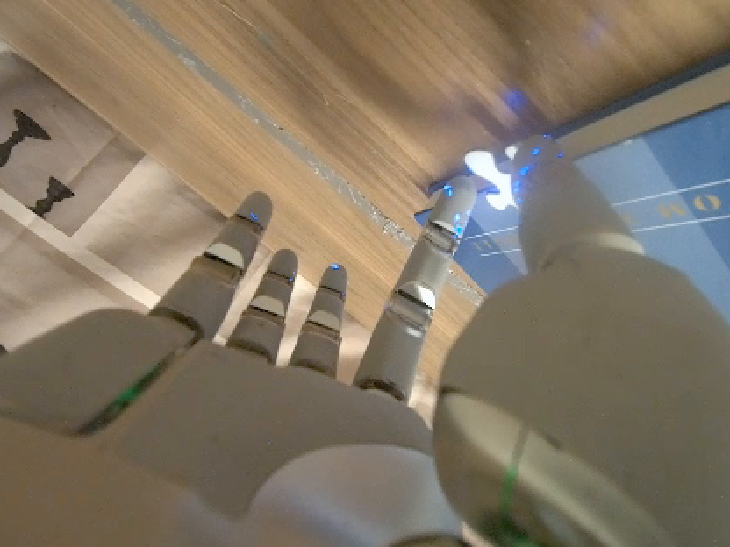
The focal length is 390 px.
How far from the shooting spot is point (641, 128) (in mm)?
114

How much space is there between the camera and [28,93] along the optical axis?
1.473 ft

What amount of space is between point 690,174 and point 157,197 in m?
0.514

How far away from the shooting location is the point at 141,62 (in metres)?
0.296

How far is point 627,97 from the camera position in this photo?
12.8 centimetres

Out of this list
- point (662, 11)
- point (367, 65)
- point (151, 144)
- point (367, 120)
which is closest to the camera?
point (662, 11)

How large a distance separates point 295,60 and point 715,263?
195 millimetres

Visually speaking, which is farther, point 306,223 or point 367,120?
point 306,223

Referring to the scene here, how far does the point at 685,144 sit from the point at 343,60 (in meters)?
0.138

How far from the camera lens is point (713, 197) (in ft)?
0.377

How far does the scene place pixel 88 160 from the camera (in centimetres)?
46.2

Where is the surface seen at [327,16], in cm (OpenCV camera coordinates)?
(-1.7, -10.3, 17.0)

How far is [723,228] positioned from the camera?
0.121m

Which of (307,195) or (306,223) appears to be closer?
(307,195)

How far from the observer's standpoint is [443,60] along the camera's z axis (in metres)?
0.156

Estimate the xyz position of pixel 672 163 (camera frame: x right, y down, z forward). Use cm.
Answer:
(8.9, -2.9, 11.4)

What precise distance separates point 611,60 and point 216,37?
200 mm

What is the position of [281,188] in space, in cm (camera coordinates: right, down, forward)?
(-7.1, -6.7, 33.2)

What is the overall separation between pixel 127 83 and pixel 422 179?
287 mm

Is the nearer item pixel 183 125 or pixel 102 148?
pixel 183 125

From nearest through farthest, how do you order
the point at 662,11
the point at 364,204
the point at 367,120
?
the point at 662,11, the point at 367,120, the point at 364,204

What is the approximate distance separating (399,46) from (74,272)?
45.1cm

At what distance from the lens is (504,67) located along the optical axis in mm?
144
